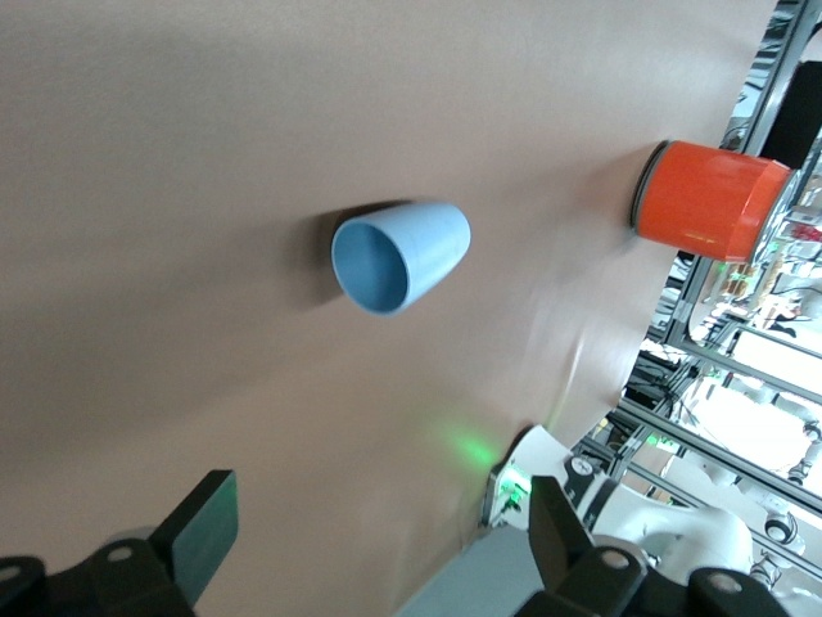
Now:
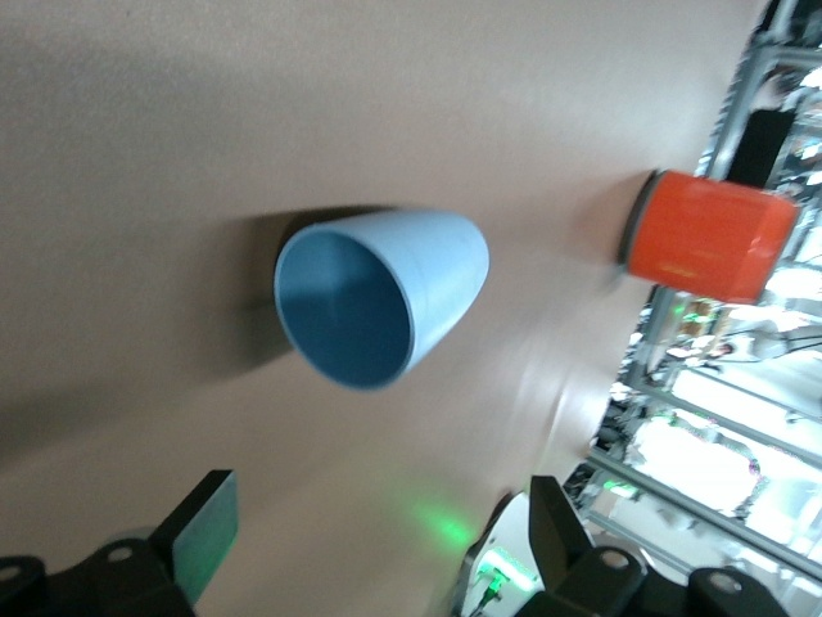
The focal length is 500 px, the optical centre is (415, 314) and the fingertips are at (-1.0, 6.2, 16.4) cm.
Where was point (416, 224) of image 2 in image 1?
[416, 214]
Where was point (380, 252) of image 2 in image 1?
[390, 235]
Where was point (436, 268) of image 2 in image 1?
[425, 242]
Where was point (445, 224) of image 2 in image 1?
[435, 213]
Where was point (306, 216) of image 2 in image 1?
[350, 210]
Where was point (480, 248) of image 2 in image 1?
[462, 227]
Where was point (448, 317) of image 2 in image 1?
[434, 273]
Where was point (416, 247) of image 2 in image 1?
[413, 230]
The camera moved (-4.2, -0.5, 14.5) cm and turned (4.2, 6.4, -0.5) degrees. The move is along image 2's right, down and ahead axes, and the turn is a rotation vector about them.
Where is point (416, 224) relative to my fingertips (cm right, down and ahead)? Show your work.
Match in image 1: (416, 214)
Lens distortion: small
Without the rotation = (416, 214) rotated by (-4.2, -6.4, 0.5) degrees = (361, 251)
Parallax in x = 361 − 416 = -55 px
Pixels from centre = 361 − 415 = -54 px
Depth = (focal length × move right − pixels from centre × move ahead) ÷ parallax = (500 × (-4.2) − (-54) × 14.5) ÷ (-55) = (-2100 − (-783)) ÷ (-55) = -1317 ÷ (-55) = 23.9 cm
Right of the camera = (x − centre x) × depth ÷ focal length = (416 − 415) × 23.9 ÷ 500 = 0.0 cm
Down from the camera = (y − centre y) × depth ÷ focal length = (224 − 314) × 23.9 ÷ 500 = -4.3 cm
From the fingertips = (right, down, depth) − fingertips = (0.0, -4.3, 23.9) − (-1.0, 6.2, 16.4) = (1.0, -10.5, 7.5) cm
Would closing now pinch that exact spot? no
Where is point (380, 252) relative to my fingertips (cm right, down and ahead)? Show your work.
Match in image 1: (390, 235)
Lens distortion: small
Without the rotation = (390, 235) rotated by (-4.2, -6.4, 0.5) degrees = (334, 271)
Parallax in x = 334 − 380 = -46 px
Pixels from centre = 334 − 415 = -81 px
Depth = (focal length × move right − pixels from centre × move ahead) ÷ parallax = (500 × (-4.2) − (-81) × 14.5) ÷ (-46) = (-2100 − (-1174.5)) ÷ (-46) = -925.5 ÷ (-46) = 20.1 cm
Right of the camera = (x − centre x) × depth ÷ focal length = (380 − 415) × 20.1 ÷ 500 = -1.4 cm
Down from the camera = (y − centre y) × depth ÷ focal length = (252 − 314) × 20.1 ÷ 500 = -2.5 cm
From the fingertips = (right, down, depth) − fingertips = (-1.4, -2.5, 20.1) − (-1.0, 6.2, 16.4) = (-0.4, -8.7, 3.7) cm
Would closing now pinch that exact spot? no
